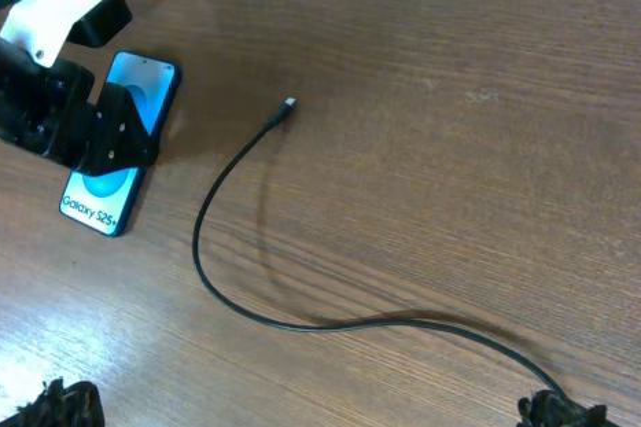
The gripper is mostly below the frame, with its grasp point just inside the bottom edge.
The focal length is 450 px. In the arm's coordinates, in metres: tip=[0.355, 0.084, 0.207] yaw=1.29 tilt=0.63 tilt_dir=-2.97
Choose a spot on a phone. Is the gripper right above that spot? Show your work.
Phone: at (98, 198)
Where the gripper would land: (418, 339)
Gap right in the image ~ -0.271 m
Gap up in the image ~ 0.113 m
Image right, in the arm's axes = (cos(yaw), sin(yaw)) = (cos(1.29), sin(1.29)) = (0.277, 0.961)
Image up, in the arm's axes = (-sin(yaw), cos(yaw)) = (-0.961, 0.277)
Move = gap right * image right + gap up * image up = -0.271 * (0.277, 0.961) + 0.113 * (-0.961, 0.277) = (-0.184, -0.229) m
Target = tip + move = (0.355, 0.084) + (-0.184, -0.229) = (0.171, -0.145) m
Distance to move = sqrt((-0.184)**2 + (-0.229)**2) = 0.294 m
Lined up (within 0.02 m)? 0.294 >= 0.02, so no
